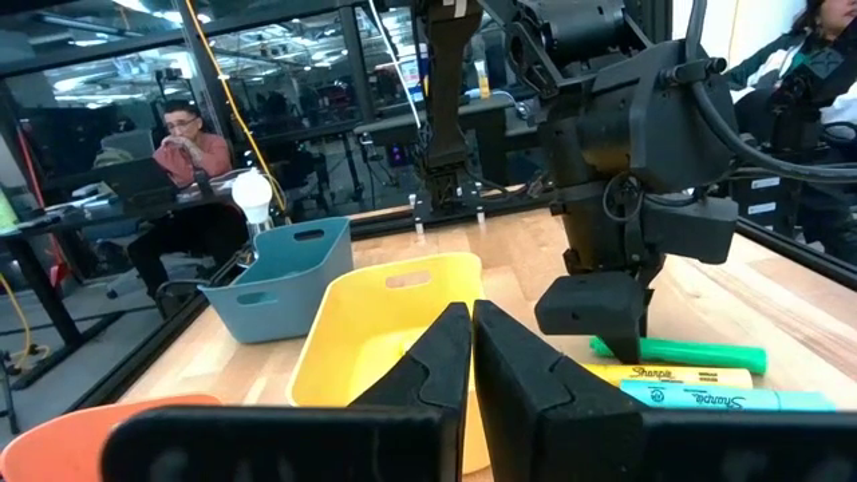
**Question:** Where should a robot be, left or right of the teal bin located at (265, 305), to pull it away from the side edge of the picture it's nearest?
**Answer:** right

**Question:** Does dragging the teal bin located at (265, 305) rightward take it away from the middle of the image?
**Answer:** no

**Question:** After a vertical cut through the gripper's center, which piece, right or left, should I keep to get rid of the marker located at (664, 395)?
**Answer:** left

